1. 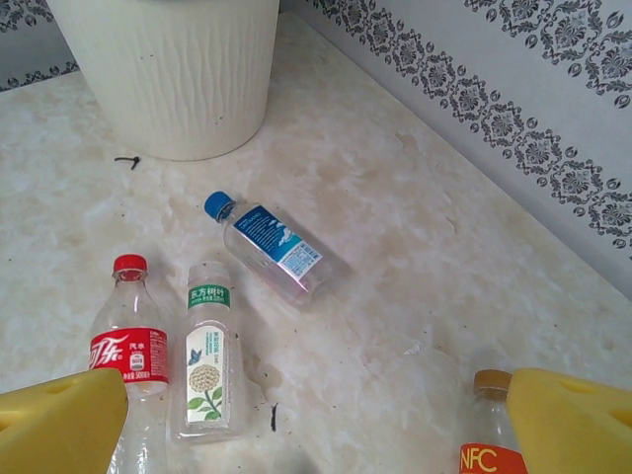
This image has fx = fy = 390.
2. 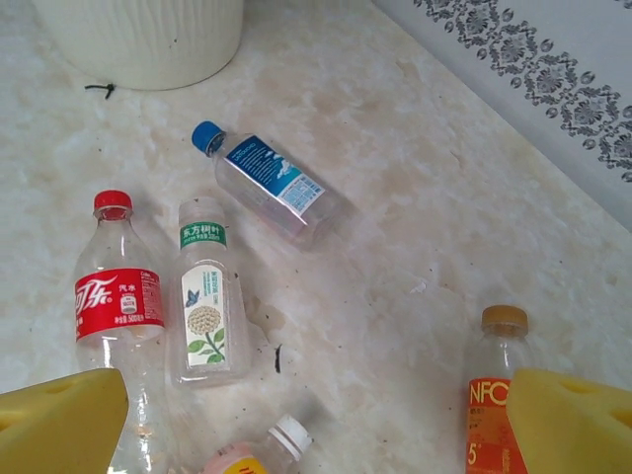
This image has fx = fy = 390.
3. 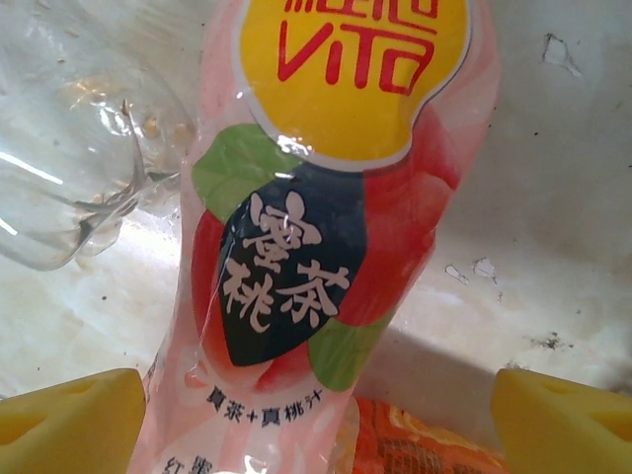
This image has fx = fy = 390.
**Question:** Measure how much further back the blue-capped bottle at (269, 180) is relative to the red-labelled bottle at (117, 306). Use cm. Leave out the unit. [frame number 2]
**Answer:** 7.5

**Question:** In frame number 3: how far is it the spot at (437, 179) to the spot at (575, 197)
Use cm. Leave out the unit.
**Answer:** 8.4

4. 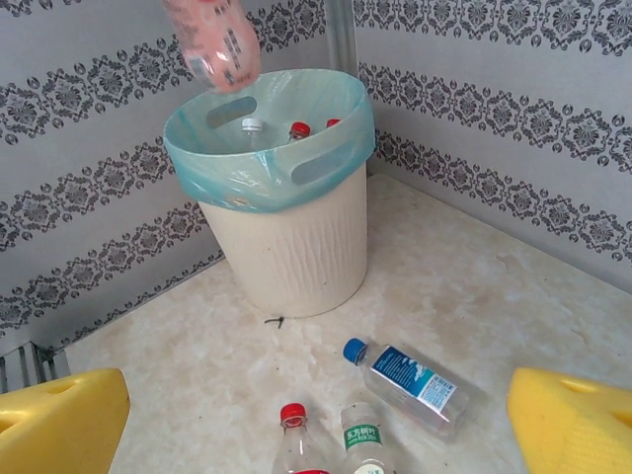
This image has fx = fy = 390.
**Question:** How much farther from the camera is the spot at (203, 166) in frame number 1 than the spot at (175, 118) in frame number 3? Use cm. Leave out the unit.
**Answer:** 37.5

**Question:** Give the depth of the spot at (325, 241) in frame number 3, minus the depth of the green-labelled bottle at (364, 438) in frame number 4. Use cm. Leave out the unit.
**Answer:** -34.0

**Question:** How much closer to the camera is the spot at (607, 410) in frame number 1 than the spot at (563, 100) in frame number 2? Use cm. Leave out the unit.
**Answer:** 40.4

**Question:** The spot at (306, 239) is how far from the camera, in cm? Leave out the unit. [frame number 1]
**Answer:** 46.8

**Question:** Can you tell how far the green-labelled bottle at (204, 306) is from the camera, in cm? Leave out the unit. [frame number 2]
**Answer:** 29.5

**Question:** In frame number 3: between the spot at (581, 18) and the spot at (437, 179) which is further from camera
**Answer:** spot at (581, 18)

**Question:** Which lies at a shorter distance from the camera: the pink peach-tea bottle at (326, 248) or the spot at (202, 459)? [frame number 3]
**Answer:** pink peach-tea bottle at (326, 248)

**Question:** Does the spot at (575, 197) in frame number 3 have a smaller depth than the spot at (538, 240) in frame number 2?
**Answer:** Yes

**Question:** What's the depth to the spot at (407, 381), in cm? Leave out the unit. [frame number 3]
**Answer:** 15.6

